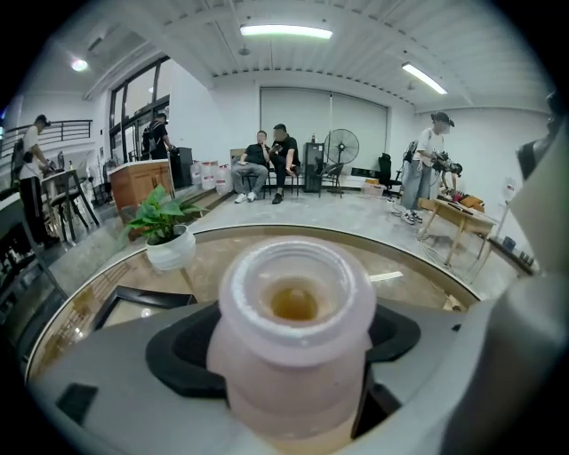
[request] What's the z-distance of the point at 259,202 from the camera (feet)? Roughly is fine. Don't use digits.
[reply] Seven feet.
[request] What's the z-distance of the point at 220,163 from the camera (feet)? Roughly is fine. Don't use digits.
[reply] Nine feet.
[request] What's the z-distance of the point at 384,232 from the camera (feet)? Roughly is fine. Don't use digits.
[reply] Four feet.
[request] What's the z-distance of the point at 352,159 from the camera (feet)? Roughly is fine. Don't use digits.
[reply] Nine feet.
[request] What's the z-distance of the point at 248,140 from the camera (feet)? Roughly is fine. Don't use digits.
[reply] Nine feet.
